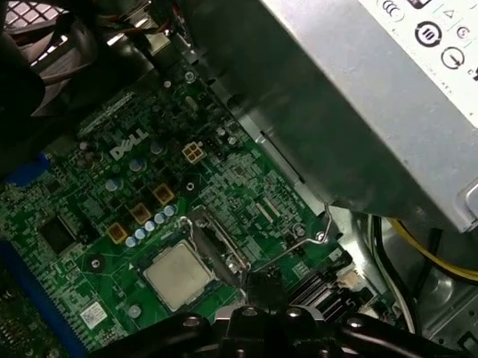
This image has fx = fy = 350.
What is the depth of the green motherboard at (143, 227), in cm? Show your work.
Actual span ≈ 15.8 cm
Endpoints: (55, 303), (249, 137)
Span in pixels = √((249 − 55)² + (303 − 137)²) = 255 px
Distance from the camera = focal length × actual span / span in pixels = 350 × 15.8 / 255 = 21.7 cm
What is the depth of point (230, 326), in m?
0.099
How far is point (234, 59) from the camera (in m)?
0.159
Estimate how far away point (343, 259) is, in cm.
20.4
